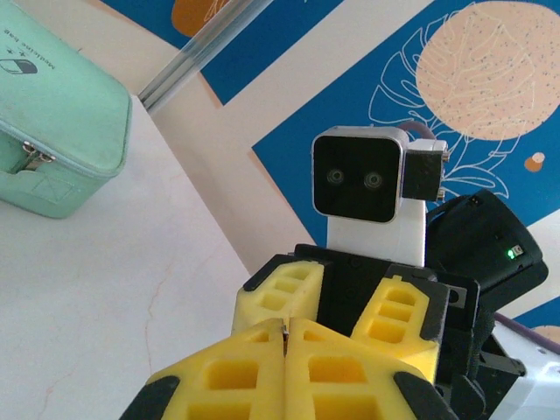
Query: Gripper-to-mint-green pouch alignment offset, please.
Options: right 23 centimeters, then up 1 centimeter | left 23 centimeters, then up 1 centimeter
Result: left 23 centimeters, then up 1 centimeter
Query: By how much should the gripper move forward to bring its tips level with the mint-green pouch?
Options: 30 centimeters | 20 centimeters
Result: 30 centimeters
